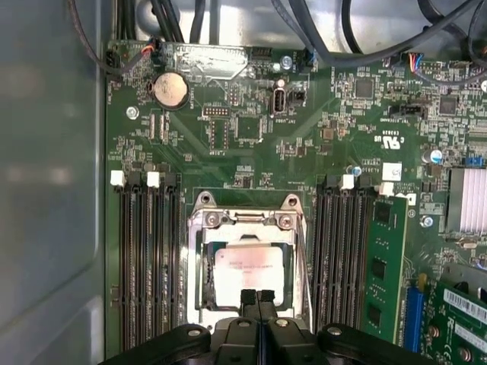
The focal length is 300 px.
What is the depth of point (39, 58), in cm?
12.3
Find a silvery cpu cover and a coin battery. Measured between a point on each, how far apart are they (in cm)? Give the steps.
Silvery cpu cover: pixel (247, 220), depth ≈ 18.9 cm
Coin battery: pixel (171, 90), depth ≈ 18.1 cm
Gap in the image plane ≈ 9.1 cm
Depth gap = 18.9 - 18.1 = 0.8 cm
Distance = sqrt(gap in the image plane^2 + depth gap^2) = sqrt(9.1^2 + 0.8^2) = 9.1 cm
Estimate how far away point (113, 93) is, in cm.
18.5
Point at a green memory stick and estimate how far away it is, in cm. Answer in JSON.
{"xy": [378, 259], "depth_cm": 18.4}
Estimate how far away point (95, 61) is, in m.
0.16
